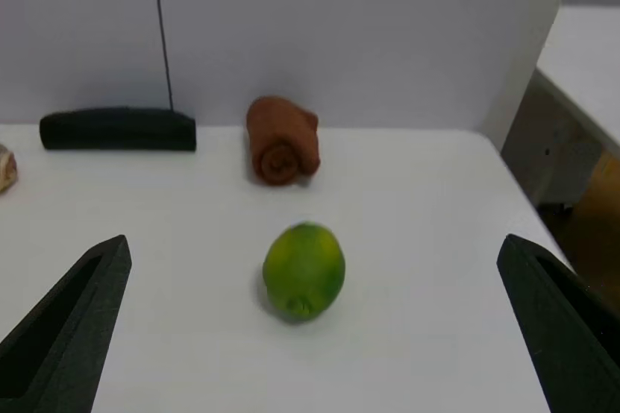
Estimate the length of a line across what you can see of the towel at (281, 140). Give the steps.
True span: about 7.3 cm
Edges: (248, 141), (318, 139)
Span in the image = sqrt((318 - 248)^2 + (141 - 139)^2) = 70 px
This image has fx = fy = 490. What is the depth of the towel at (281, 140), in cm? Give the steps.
Depth = focal length * true span / span in the image = 490 * 7.3 / 70 = 51.1 cm
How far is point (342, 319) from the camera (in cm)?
40.4
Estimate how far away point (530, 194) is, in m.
0.987
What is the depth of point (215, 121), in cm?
62.4
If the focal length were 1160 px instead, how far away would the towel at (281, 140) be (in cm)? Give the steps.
Depth = focal length * true span / span in the image = 1160 * 7.3 / 70 = 121.0 cm
